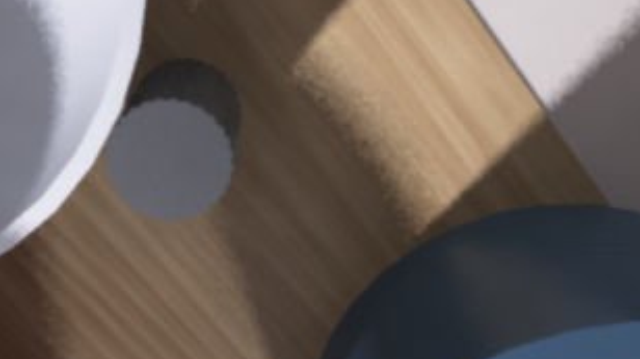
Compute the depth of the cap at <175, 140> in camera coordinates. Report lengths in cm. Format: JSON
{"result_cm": 14.8}
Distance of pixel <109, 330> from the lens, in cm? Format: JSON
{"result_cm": 19.2}
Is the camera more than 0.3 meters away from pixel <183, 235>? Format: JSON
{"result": false}
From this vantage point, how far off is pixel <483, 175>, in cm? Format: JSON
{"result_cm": 18.4}
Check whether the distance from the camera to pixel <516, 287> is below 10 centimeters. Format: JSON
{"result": false}
